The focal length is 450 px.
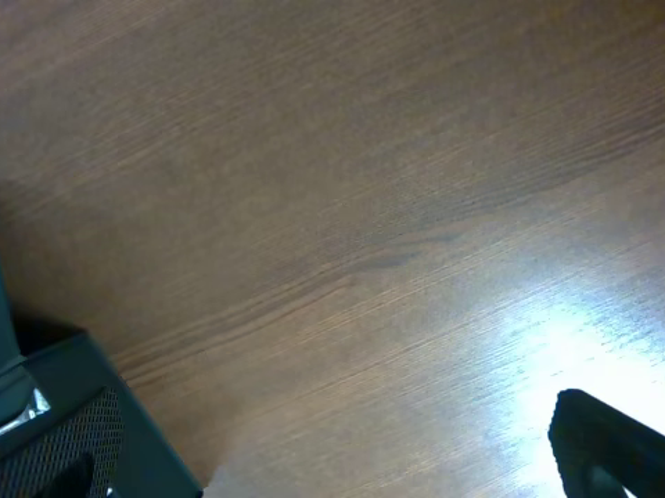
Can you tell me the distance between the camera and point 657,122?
15.02 inches

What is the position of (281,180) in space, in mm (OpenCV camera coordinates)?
(-43, -58, 384)

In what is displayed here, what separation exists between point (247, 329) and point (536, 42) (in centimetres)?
34.9

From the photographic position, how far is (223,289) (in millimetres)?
391

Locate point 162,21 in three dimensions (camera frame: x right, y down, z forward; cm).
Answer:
(-14.1, -19.0, 37.2)

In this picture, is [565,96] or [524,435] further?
[524,435]

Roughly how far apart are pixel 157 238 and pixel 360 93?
0.214 m

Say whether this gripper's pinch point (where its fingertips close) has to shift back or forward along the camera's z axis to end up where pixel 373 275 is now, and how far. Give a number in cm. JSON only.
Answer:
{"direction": "forward", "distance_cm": 29.6}

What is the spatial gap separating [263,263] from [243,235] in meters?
0.030

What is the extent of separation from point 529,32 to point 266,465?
442mm

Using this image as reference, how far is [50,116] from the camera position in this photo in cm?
37.8

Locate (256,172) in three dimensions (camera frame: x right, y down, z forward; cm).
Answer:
(-6.4, -6.5, 38.3)

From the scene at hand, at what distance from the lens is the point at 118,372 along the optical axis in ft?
1.302

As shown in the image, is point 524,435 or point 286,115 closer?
point 286,115

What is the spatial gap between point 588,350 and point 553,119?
0.677ft

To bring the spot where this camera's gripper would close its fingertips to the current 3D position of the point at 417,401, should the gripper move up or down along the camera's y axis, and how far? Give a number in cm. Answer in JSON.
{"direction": "down", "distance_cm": 10.2}

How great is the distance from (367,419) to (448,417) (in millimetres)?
72

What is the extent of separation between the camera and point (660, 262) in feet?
1.284

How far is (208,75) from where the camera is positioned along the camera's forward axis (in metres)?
0.376

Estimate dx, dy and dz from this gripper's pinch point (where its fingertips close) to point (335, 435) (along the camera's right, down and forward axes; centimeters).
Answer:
(0.3, 13.3, 30.8)

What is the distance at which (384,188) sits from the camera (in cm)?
38.5

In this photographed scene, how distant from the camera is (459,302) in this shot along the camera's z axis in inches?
15.49

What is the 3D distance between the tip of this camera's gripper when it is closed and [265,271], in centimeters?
30.1

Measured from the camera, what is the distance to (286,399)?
400 millimetres
